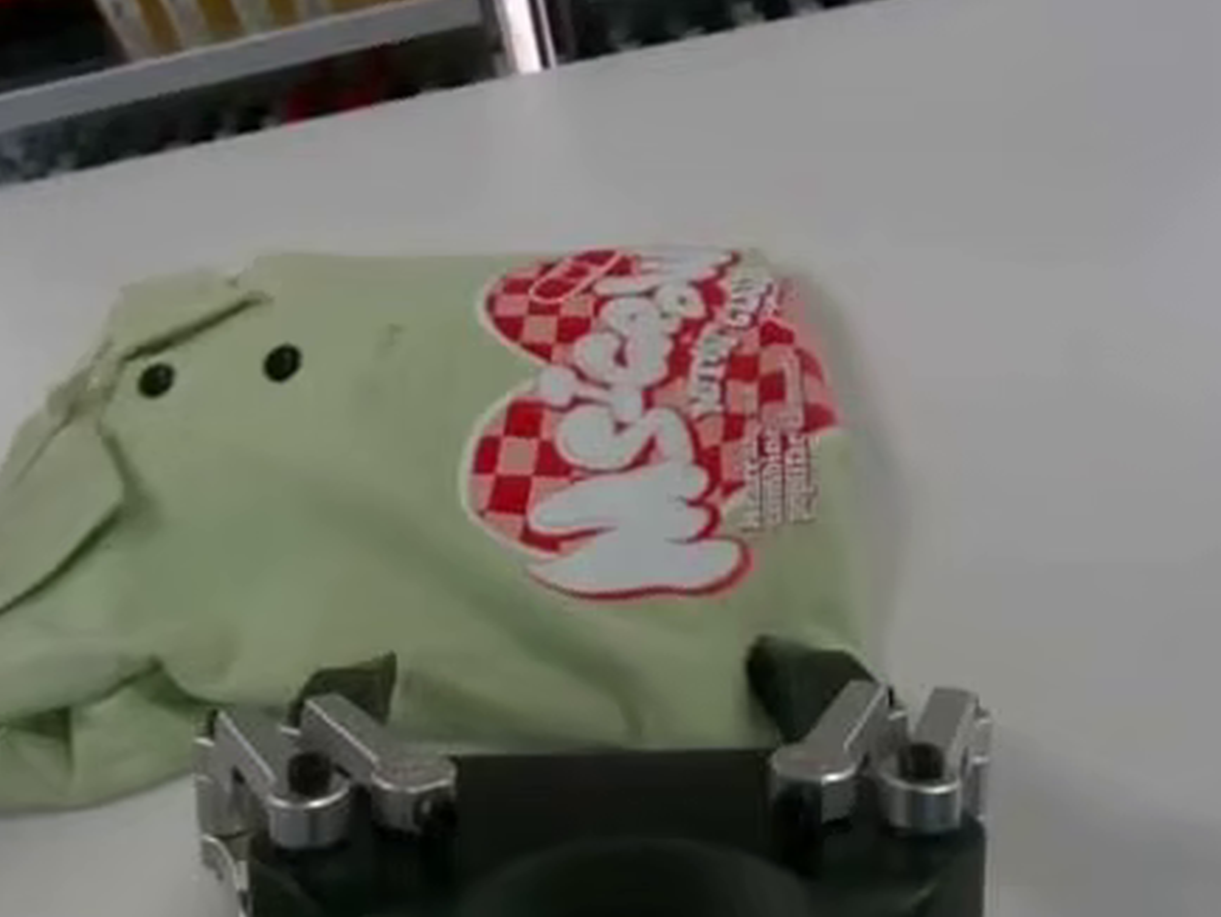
(1) Can you estimate how wide the red-and-white checkered logo @ (668, 420) actually is?
Solution: About 10.2 cm
(2) Distance from the red-and-white checkered logo @ (668, 420) to the green cloth @ (417, 462)?
Solution: About 7.4 cm
